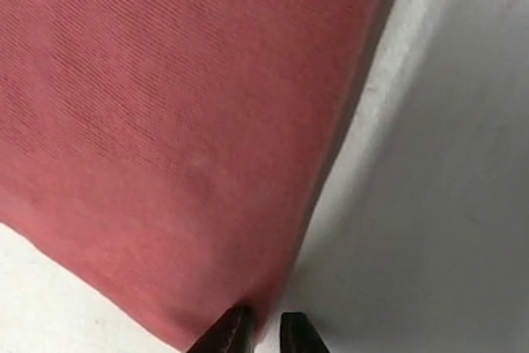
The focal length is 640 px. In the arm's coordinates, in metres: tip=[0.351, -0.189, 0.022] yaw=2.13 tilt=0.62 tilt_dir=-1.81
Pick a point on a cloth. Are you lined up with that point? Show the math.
Cloth: at (106, 44)
Going straight down, the gripper lands at: (271, 318)
Error right in the picture ≈ -0.032 m
Error up in the picture ≈ 0.062 m
Picture right, in the arm's axes = (cos(yaw), sin(yaw)) = (cos(2.13), sin(2.13)) = (-0.531, 0.848)
Picture up, in the arm's axes = (-sin(yaw), cos(yaw)) = (-0.848, -0.531)
Move = error right × picture right + error up × picture up = -0.032 × (-0.531, 0.848) + 0.062 × (-0.848, -0.531) = (-0.036, -0.060) m
Target = tip + move = (0.351, -0.189) + (-0.036, -0.060) = (0.315, -0.249) m
Distance to move = √((-0.036)² + (-0.060)²) = 0.070 m
Lined up (within 0.02 m)? 0.070 ≥ 0.02, so no
